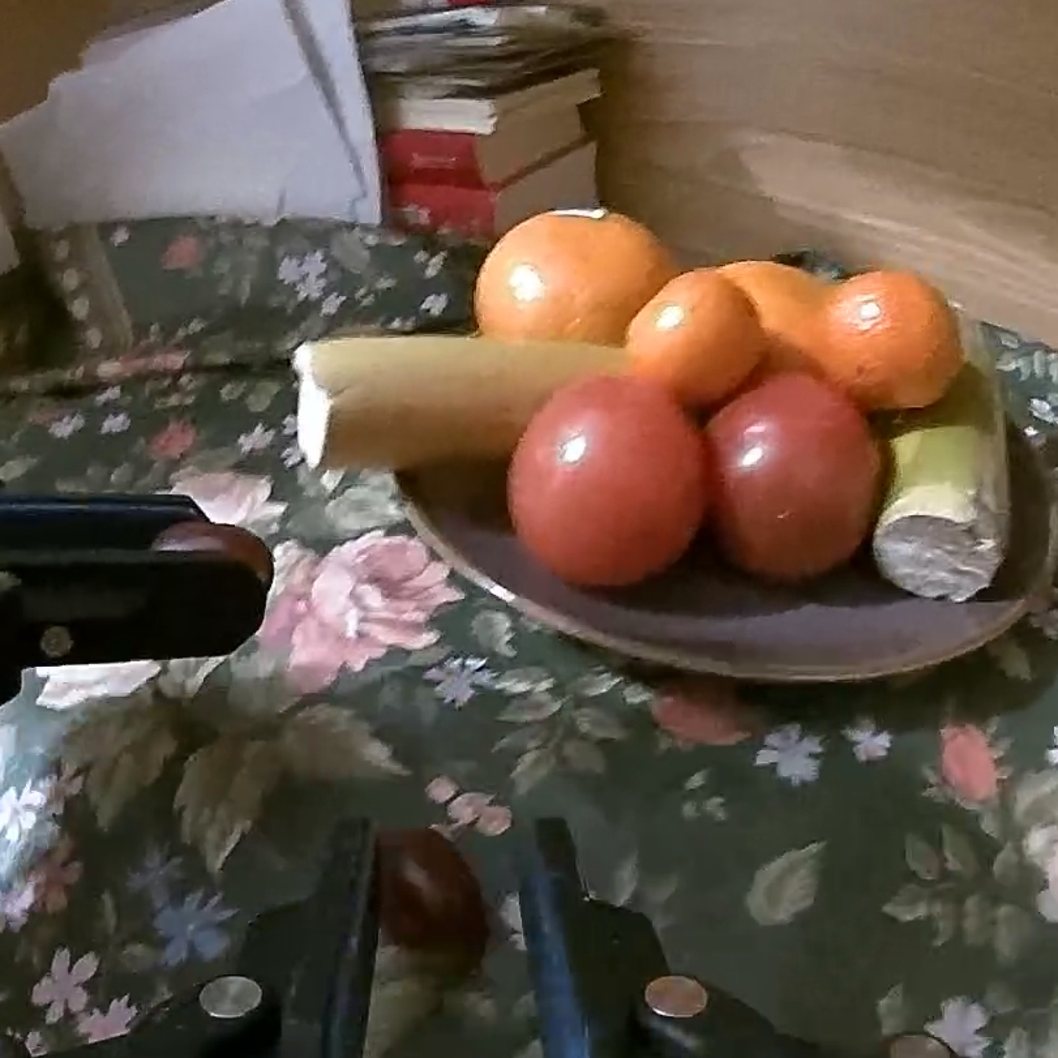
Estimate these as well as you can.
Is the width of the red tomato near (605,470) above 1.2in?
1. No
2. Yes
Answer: 2
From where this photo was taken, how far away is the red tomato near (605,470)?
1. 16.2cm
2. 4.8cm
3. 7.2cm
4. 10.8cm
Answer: 1
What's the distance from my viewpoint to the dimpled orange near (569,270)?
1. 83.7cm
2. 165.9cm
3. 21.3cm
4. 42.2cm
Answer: 3
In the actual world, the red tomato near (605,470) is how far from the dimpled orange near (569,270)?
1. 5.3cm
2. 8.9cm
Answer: 2
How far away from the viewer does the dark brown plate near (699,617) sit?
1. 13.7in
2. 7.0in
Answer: 2
